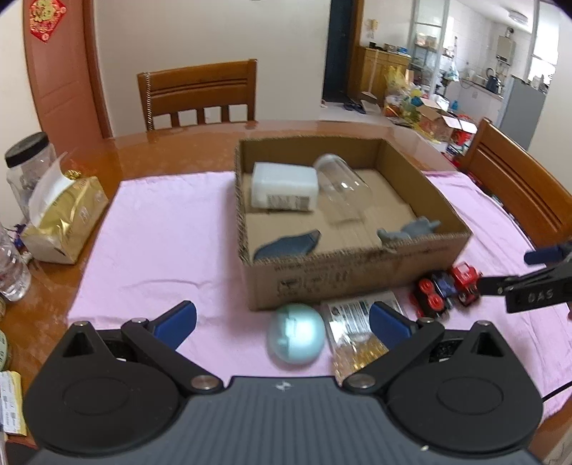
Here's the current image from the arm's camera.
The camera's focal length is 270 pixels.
What distance is the point at x=268, y=61 from the camera at?
About 167.5 cm
How far apart are the point at x=268, y=61 and the point at x=479, y=183 in real space, point to point?
About 175.5 cm
What's the straight distance from the point at x=356, y=316 over to the point at x=467, y=323?
About 14.7 cm
Compute the depth of the point at x=360, y=351 in camera coordinates.
About 20.1 cm
Which one is closer up, the point at x=252, y=47 or the point at x=479, y=183?
The point at x=479, y=183
